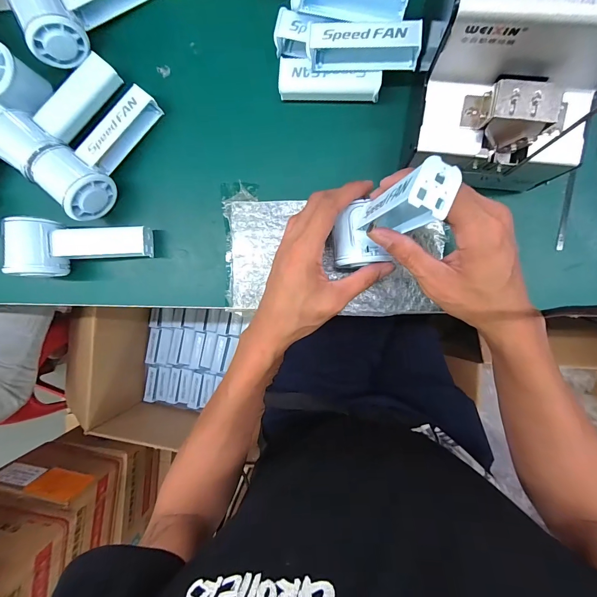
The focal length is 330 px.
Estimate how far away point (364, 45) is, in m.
0.286
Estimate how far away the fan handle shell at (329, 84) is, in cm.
32.6
